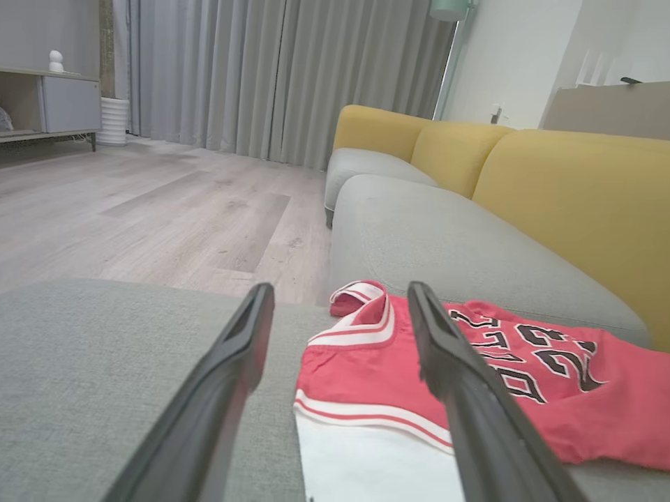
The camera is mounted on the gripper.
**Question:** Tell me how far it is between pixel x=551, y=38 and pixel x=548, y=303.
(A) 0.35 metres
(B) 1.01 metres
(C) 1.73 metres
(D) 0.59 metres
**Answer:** (C) 1.73 metres

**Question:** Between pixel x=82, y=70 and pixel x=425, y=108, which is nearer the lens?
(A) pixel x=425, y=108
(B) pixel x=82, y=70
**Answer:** (B) pixel x=82, y=70

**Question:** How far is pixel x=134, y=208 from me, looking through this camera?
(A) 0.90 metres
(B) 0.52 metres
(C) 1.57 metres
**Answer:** (C) 1.57 metres

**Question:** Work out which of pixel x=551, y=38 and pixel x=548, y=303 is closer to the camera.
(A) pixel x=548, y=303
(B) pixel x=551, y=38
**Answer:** (A) pixel x=548, y=303

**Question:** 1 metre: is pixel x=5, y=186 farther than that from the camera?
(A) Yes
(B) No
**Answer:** (A) Yes

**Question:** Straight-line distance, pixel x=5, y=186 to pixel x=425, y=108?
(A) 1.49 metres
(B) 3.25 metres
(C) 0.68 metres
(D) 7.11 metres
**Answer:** (B) 3.25 metres

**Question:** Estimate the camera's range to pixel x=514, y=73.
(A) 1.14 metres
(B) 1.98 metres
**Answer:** (B) 1.98 metres

